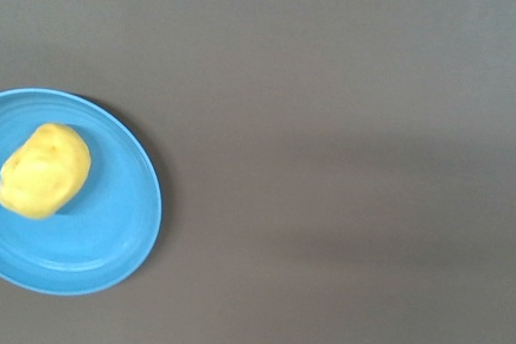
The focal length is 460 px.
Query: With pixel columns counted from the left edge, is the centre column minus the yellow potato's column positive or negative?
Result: positive
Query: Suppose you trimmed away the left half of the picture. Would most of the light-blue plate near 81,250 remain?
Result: no
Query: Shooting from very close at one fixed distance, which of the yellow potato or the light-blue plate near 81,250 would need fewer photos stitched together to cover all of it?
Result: the yellow potato
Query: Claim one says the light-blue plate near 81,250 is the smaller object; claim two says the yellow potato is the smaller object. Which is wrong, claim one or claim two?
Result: claim one
